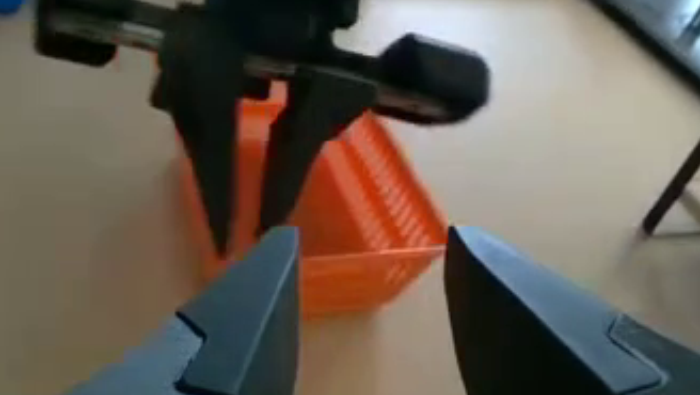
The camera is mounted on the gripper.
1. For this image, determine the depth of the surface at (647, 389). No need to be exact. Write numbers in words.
six centimetres
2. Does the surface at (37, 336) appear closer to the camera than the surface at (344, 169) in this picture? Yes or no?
yes
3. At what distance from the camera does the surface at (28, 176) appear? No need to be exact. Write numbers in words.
thirty-six centimetres
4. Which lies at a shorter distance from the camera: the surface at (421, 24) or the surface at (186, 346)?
the surface at (186, 346)
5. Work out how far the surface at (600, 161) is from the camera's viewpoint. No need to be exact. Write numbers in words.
fifty-three centimetres
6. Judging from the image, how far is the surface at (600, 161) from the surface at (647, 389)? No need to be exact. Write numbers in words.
fifty centimetres
